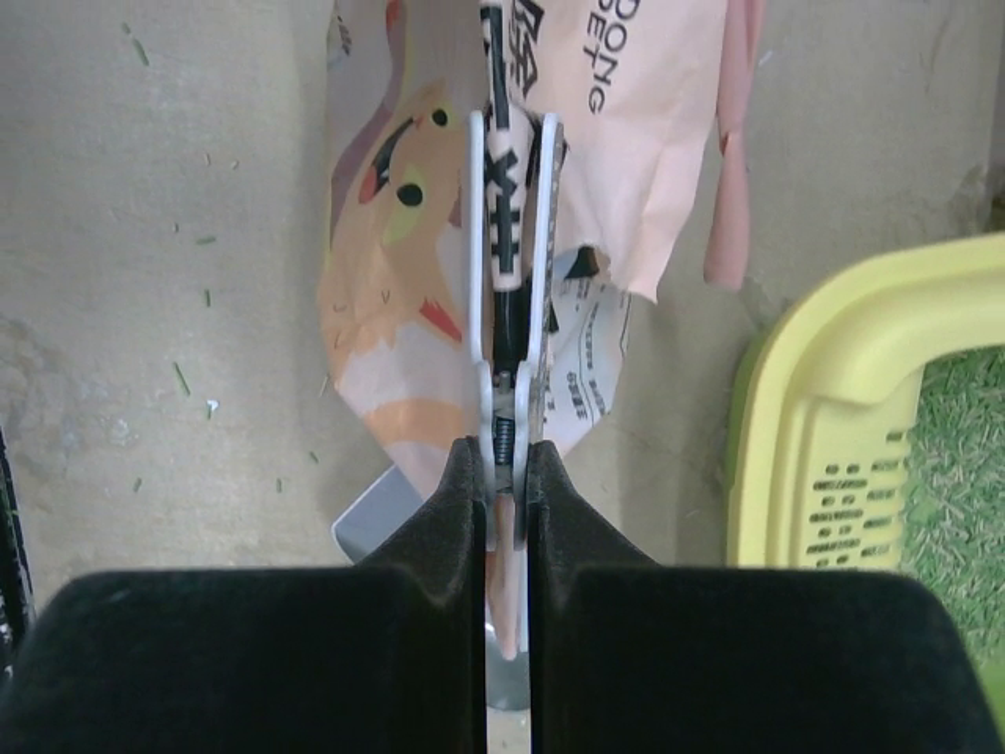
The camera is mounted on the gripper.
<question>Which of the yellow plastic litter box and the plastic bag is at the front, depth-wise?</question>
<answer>the plastic bag</answer>
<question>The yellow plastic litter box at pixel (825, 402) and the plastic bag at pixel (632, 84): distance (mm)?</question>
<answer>around 136 mm</answer>
